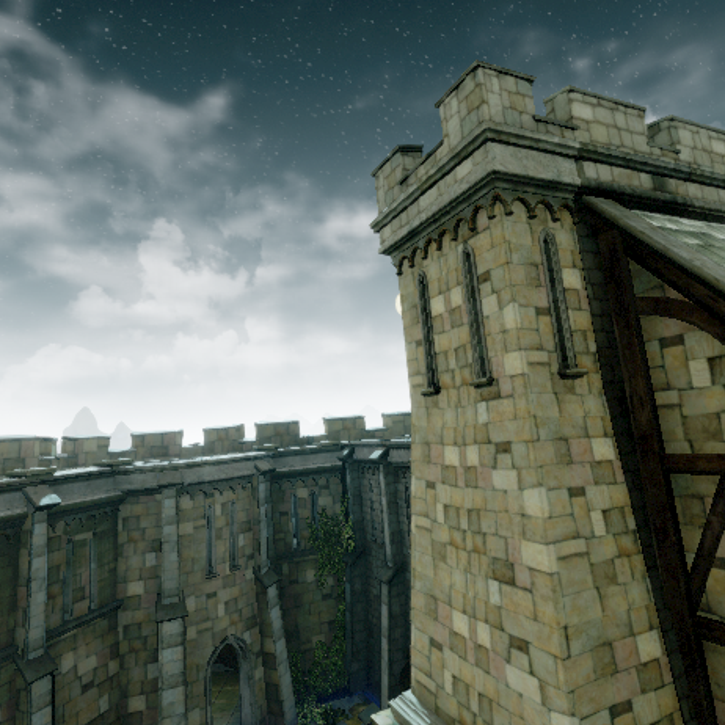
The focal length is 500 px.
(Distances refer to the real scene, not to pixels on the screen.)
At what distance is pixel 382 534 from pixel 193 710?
895 centimetres

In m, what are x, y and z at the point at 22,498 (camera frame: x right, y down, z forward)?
(-9.96, 3.93, 14.77)

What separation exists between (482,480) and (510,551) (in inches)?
47.0

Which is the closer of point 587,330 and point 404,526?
point 587,330

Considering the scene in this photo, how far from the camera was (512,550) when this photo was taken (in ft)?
26.8

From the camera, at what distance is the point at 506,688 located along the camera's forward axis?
8199 mm

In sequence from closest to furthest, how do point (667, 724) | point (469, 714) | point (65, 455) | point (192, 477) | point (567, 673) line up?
point (567, 673) < point (667, 724) < point (469, 714) < point (192, 477) < point (65, 455)

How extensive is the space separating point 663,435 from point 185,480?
1566 centimetres

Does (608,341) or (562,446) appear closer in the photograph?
(562,446)

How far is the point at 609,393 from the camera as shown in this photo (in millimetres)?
8797

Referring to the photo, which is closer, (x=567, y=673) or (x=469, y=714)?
(x=567, y=673)

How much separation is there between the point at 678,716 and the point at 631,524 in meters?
2.67

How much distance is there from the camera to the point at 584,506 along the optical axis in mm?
8017

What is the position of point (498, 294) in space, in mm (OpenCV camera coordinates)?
(2295, -1183, 8502)

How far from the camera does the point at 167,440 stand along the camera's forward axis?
27.3 meters

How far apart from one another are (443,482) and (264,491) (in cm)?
1316

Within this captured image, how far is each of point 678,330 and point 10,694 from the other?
18.4 meters

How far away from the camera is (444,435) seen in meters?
9.96

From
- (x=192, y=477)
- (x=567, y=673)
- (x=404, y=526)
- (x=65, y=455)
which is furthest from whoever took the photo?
(x=65, y=455)

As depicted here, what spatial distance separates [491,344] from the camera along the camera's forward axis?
869 centimetres

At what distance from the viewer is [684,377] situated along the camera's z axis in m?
7.99

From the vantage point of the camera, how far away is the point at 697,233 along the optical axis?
9.81 metres

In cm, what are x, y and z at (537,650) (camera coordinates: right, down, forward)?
(253, 415, 764)
